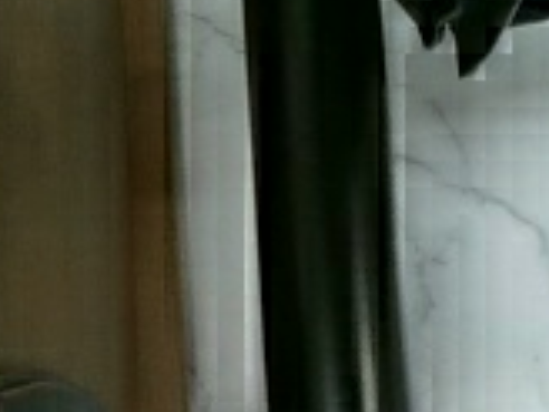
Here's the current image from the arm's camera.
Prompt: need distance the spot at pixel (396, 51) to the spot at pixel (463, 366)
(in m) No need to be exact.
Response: About 0.07 m.

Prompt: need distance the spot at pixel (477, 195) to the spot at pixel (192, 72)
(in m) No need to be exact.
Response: About 0.07 m.

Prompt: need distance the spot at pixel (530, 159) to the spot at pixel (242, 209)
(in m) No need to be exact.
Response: About 0.07 m.

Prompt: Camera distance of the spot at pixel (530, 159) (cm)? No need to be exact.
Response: It's 23 cm away.

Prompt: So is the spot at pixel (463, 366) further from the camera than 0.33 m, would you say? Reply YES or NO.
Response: NO

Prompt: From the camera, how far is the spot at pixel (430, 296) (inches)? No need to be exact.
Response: I'd estimate 9 in.

